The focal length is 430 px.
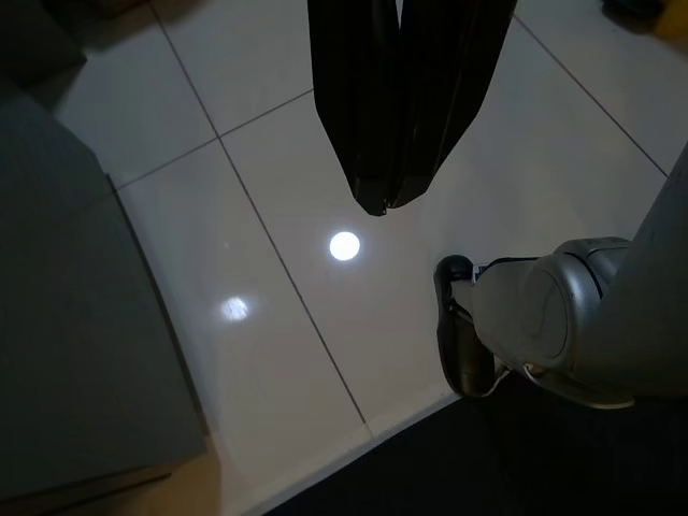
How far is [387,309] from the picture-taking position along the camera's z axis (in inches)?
25.34

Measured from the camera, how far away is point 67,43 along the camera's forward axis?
0.795 m

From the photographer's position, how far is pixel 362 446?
0.603 m

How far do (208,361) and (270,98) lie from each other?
1.503 feet

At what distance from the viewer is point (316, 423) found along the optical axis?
612 mm

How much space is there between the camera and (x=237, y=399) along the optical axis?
62.6cm

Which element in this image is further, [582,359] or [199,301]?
[199,301]

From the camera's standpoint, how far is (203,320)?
2.165 ft

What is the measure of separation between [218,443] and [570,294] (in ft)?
1.794

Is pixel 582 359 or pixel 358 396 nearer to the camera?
pixel 582 359

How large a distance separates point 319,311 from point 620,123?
0.595 meters

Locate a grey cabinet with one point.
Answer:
[75, 324]

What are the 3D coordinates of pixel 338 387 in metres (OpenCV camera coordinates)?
(-0.010, 0.177, 0.619)

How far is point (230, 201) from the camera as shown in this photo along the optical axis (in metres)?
0.712

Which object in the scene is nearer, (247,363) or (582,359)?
(582,359)

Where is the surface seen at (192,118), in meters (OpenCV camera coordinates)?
(-0.274, -0.265, 0.764)

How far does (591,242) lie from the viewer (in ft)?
0.824

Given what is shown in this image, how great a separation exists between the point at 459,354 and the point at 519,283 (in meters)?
0.325
